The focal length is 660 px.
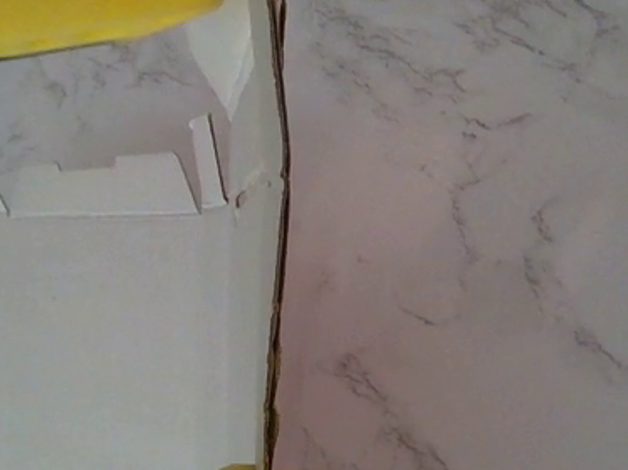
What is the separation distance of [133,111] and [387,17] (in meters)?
0.159

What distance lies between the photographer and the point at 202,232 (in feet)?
0.911

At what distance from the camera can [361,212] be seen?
0.318 metres

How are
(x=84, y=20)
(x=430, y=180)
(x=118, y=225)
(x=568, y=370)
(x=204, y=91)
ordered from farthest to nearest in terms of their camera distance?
1. (x=204, y=91)
2. (x=430, y=180)
3. (x=118, y=225)
4. (x=568, y=370)
5. (x=84, y=20)

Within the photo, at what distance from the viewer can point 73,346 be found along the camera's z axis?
0.970 ft

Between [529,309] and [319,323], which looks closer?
[529,309]

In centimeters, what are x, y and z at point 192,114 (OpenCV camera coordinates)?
(-7.0, -6.9, 37.7)

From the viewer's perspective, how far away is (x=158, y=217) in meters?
0.283

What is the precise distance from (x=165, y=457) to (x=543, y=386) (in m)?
0.156

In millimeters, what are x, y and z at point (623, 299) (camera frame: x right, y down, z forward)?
(119, 25, 265)

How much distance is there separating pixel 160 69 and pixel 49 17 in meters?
0.297

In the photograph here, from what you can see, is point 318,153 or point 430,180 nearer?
point 430,180

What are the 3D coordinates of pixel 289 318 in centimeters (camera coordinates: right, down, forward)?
(-1.2, 4.0, 31.5)

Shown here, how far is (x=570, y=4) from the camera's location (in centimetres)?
31.0

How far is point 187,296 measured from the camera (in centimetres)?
27.8

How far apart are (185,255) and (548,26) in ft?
0.636

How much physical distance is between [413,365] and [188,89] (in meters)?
0.207

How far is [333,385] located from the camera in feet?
0.975

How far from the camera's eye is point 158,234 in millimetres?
283

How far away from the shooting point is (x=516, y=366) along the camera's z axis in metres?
0.271

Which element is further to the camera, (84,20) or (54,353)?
(54,353)

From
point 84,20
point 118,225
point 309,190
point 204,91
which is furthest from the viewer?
point 204,91

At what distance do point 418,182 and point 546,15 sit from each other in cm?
9.5
